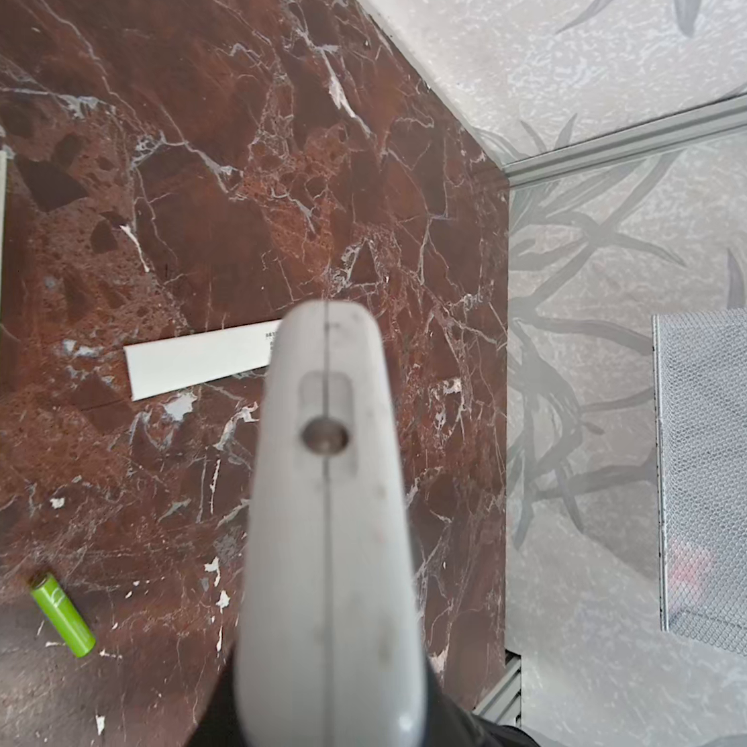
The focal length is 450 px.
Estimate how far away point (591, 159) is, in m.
0.701
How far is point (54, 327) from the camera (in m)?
0.227
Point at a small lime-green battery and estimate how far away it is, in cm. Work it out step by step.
Position in the image: (50, 597)
Endpoints: (37, 577), (88, 653)
Size in pixels = √((88 − 37)² + (653 − 577)²) = 92 px
Physical size ≈ 4.5 cm
Depth = focal length × physical size / size in pixels = 450 × 4.5 / 92 = 22.0 cm
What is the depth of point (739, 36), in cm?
50.6
